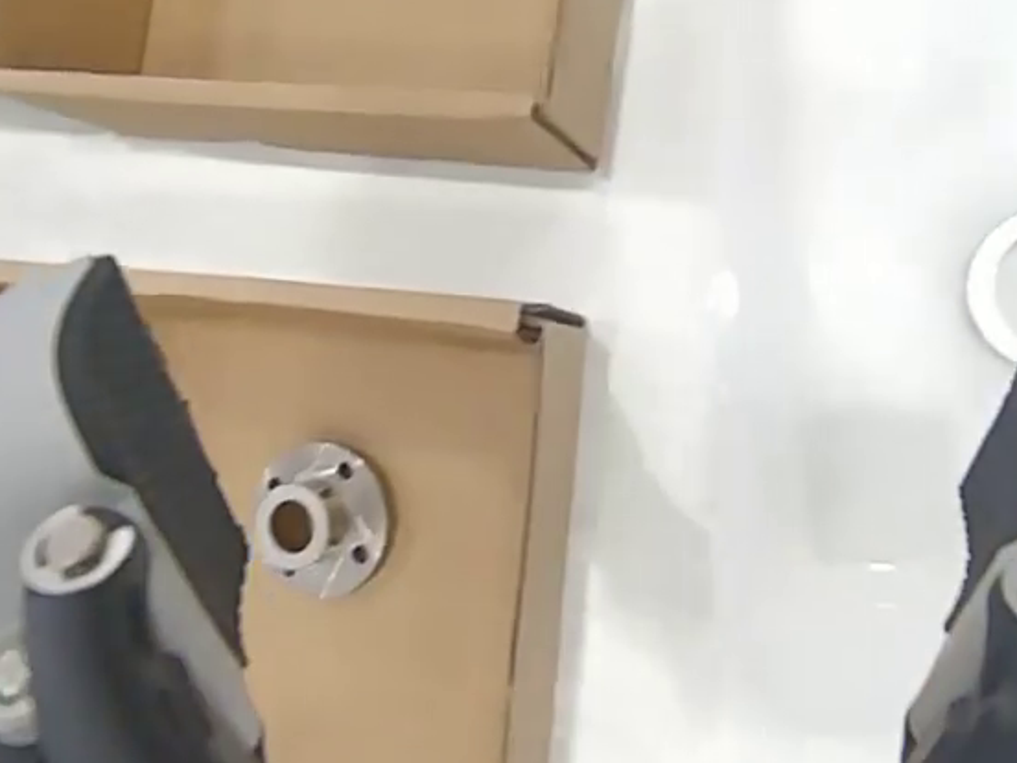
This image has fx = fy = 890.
What's the minimum gripper opening that fits around the metal flanged bushing near (x=317, y=528)? Report lengths in inches.
2 inches
Please tell me the depth of the metal flanged bushing near (x=317, y=528) as seen from the camera. Report lengths in inches.
12 inches
